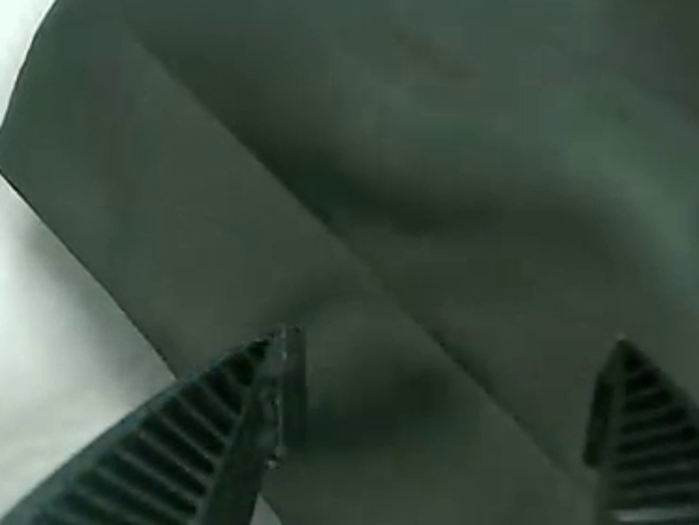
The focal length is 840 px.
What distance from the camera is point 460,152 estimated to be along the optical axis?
0.158m

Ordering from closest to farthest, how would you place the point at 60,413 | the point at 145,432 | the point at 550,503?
the point at 145,432 → the point at 550,503 → the point at 60,413

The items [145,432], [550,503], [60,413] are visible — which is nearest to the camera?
[145,432]

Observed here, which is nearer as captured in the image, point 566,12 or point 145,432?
point 145,432

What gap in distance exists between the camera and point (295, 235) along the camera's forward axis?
0.164 m

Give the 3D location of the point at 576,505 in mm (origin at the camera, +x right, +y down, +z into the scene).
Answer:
(39, 42, 147)

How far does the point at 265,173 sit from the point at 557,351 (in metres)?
0.065

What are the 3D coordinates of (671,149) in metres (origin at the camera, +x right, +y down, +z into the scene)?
(0.061, -0.022, 0.161)

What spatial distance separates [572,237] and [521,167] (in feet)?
0.052

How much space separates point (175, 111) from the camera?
164mm

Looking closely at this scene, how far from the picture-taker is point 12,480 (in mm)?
187

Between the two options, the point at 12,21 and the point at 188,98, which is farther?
the point at 12,21

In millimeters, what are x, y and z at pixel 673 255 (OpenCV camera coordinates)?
(58, -1, 152)

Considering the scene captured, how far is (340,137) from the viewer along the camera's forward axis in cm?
16.2

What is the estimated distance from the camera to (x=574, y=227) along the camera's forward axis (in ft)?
0.505

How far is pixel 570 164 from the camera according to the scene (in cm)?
15.7

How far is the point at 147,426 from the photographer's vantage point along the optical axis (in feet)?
0.345

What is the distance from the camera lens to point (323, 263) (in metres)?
0.162

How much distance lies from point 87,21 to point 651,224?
0.117 meters

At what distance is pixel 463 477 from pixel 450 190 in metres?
0.052

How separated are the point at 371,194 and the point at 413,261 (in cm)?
1.5

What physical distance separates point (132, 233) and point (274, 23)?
1.98 inches

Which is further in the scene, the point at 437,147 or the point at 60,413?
the point at 60,413
